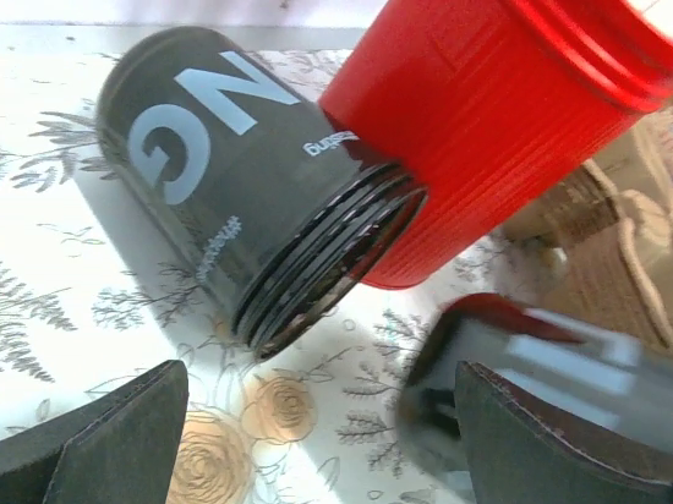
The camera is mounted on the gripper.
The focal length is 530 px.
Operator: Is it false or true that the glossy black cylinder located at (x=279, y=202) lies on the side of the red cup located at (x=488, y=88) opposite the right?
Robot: true
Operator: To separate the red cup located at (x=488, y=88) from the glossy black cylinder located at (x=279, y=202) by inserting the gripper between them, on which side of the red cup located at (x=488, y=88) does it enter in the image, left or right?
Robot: left
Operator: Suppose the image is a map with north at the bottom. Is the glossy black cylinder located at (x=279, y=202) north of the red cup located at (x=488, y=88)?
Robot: yes
